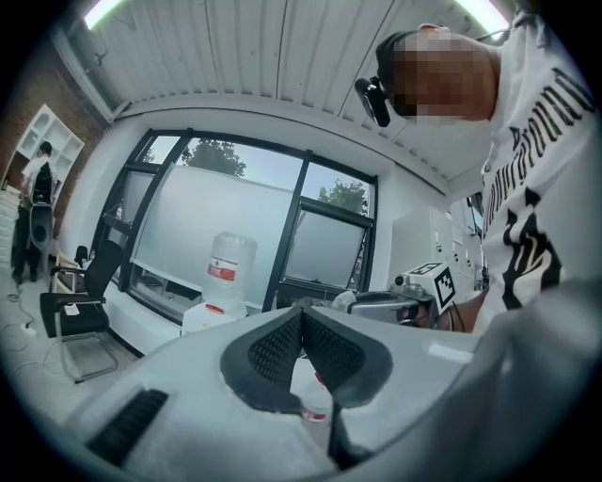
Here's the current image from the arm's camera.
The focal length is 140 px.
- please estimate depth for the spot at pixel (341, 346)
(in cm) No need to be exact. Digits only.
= 6
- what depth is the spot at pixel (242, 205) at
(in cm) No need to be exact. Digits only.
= 139
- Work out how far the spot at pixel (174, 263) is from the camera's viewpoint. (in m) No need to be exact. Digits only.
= 1.17
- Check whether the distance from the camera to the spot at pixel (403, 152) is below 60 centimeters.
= no
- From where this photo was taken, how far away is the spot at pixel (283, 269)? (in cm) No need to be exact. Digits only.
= 126
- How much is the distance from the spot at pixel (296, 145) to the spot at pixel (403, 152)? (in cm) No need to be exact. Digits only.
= 137
